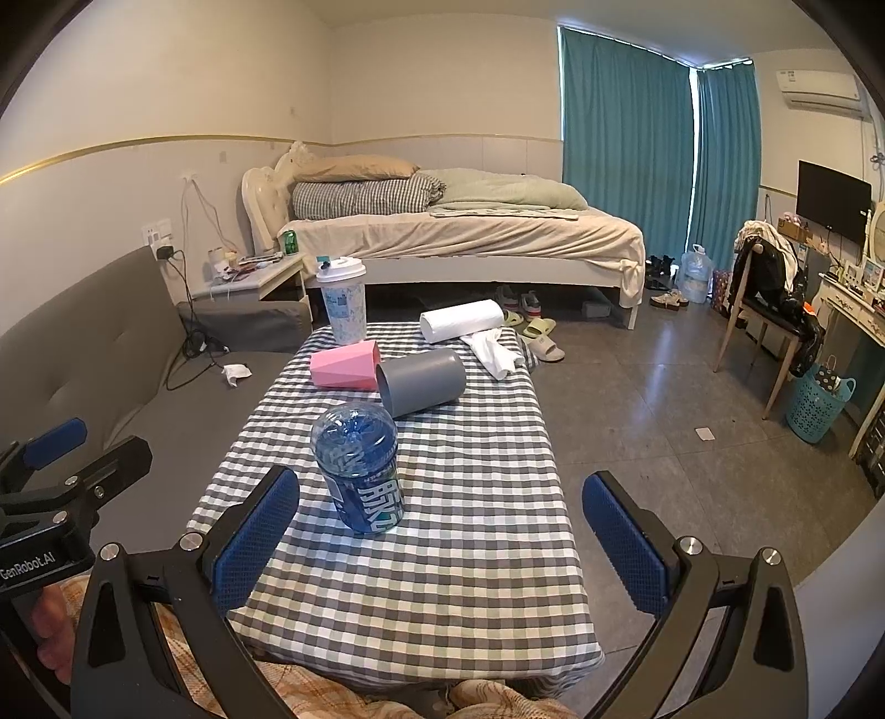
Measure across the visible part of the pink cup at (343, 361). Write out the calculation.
Real size ≈ 6.1 cm
Opposite edges: (342, 389), (345, 345)
Apparent size = √((345 - 342)² + (389 - 345)²) = 44 px
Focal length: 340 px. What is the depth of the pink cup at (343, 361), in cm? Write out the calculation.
Distance from the camera = focal length × real size / apparent size = 340 × 6.1 / 44 = 47.1 cm
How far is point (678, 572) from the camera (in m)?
0.055
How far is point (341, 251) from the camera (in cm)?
162.8
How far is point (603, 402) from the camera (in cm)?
122.1
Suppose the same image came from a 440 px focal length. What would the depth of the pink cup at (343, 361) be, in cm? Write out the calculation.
Distance from the camera = focal length × real size / apparent size = 440 × 6.1 / 44 = 61.0 cm
